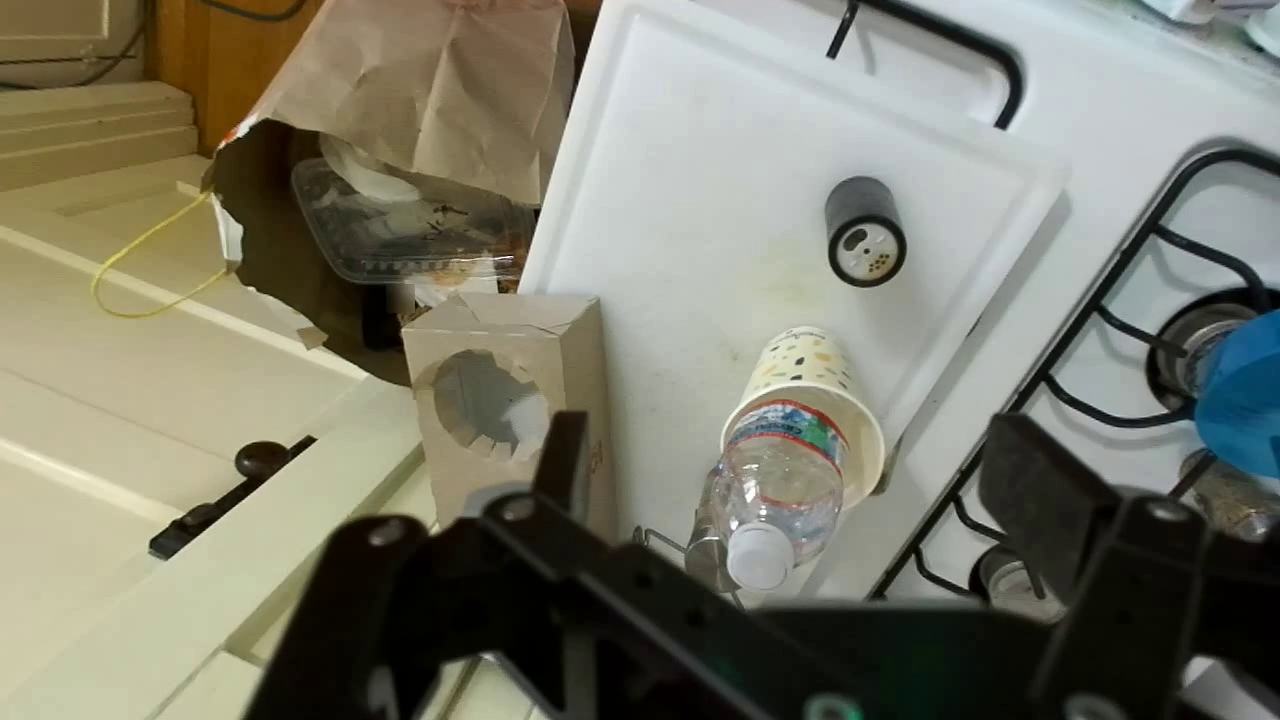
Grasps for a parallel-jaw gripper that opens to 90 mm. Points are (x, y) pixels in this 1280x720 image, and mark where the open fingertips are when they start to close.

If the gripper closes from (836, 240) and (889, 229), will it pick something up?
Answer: No

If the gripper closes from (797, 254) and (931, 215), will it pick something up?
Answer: Yes

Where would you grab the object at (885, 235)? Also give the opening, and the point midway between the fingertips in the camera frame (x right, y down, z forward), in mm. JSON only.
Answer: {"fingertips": [[807, 247], [920, 221]], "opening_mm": 59, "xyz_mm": [116, -69, 393]}

